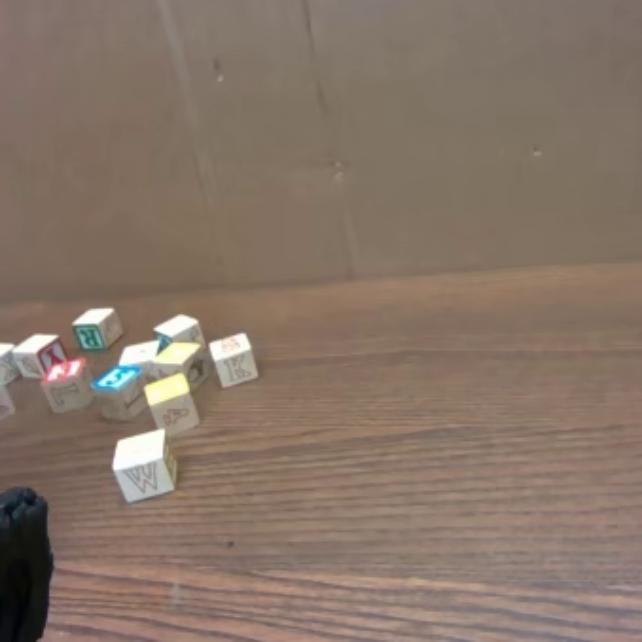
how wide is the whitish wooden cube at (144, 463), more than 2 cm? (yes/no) Yes.
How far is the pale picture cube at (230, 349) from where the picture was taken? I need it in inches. 19.5 in.
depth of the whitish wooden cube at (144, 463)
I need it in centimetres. 37.9 cm.
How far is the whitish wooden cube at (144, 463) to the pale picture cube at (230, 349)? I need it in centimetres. 13.3 cm.
